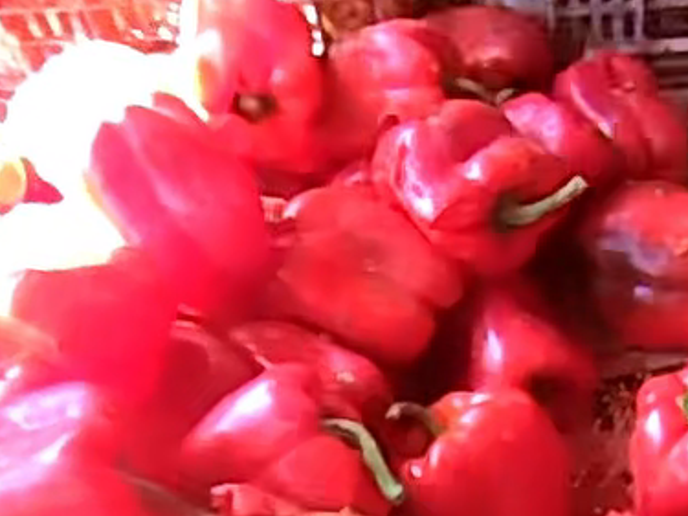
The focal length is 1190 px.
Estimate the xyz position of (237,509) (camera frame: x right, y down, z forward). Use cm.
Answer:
(-4.5, 11.2, 54.6)

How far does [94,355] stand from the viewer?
1.884 ft

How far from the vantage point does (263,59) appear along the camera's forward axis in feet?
2.536

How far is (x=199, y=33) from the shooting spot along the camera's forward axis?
77.1 cm

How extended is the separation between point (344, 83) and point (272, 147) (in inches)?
2.69

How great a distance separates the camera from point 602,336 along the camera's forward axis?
0.844 meters

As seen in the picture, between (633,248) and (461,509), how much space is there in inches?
8.23

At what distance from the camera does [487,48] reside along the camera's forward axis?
2.819ft

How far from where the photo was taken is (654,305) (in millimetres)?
748

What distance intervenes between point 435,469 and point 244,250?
0.163 meters

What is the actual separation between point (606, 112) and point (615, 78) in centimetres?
4.4

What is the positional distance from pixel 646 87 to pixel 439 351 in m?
0.271

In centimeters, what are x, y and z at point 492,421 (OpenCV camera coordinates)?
(8.3, 9.0, 65.6)

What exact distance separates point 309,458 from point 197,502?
0.175 feet

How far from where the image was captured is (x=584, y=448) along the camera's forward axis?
2.491 ft

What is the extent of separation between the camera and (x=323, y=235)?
71.7cm

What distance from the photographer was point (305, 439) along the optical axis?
570 millimetres

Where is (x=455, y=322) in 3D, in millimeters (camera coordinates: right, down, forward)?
(72, 40, 746)
